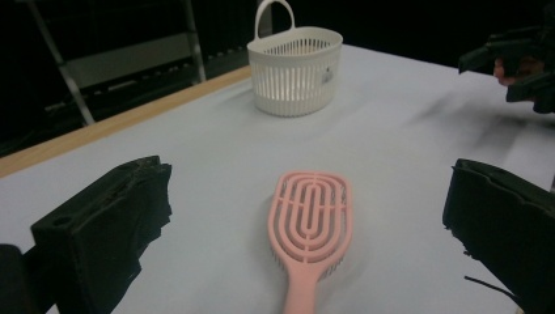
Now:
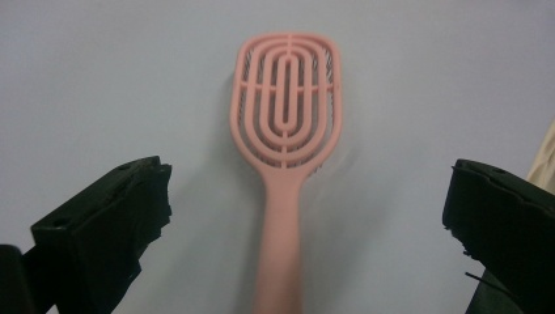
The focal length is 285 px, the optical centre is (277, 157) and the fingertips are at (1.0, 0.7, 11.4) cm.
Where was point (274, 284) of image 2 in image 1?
out of view
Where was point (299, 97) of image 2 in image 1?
[320, 212]
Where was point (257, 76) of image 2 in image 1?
[290, 195]
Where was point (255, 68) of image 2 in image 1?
[290, 190]
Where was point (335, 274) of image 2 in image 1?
out of view
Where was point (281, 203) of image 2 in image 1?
[301, 289]
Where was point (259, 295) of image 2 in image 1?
out of view
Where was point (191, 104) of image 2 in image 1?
[235, 213]
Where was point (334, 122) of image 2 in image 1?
[346, 231]
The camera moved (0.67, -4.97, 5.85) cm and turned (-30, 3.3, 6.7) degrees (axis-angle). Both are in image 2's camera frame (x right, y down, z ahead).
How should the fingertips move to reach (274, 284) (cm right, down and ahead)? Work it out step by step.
Match in image 1: out of view, so can't triangulate
Depth ≈ 15.0 cm
Right of the camera = (x − centre x) × depth ÷ focal length = (274 − 277) × 15.0 ÷ 285 = -0.2 cm
Down from the camera = (y − centre y) × depth ÷ focal length = (284 − 157) × 15.0 ÷ 285 = 6.7 cm
From the fingertips = (right, down, depth) − fingertips = (-0.2, 6.7, 15.0) − (1.0, 0.7, 11.4) = (-1.2, 6.0, 3.6) cm
Would the fingertips close on that exact spot? no
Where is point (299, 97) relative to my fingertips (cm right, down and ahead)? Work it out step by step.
Match in image 1: (320, 212)
Lens distortion: small
With the camera's turn undone = (320, 212) rotated by (30, -3.3, -6.7) degrees = (302, 54)
Parallax in y = 54 − 97 = -43 px
Pixels from centre = 54 − 157 = -103 px
Depth = (focal length × move down − pixels from centre × move ahead) ÷ parallax = (285 × (-4.97) − (-103) × 5.85) ÷ (-43) = (-1416.45 − (-602.55)) ÷ (-43) = -813.9 ÷ (-43) = 18.9 cm
Right of the camera = (x − centre x) × depth ÷ focal length = (299 − 277) × 18.9 ÷ 285 = 1.5 cm
Down from the camera = (y − centre y) × depth ÷ focal length = (97 − 157) × 18.9 ÷ 285 = -4.0 cm
From the fingertips = (right, down, depth) − fingertips = (1.5, -4.0, 18.9) − (1.0, 0.7, 11.4) = (0.5, -4.7, 7.5) cm
Would the fingertips close on that exact spot? no
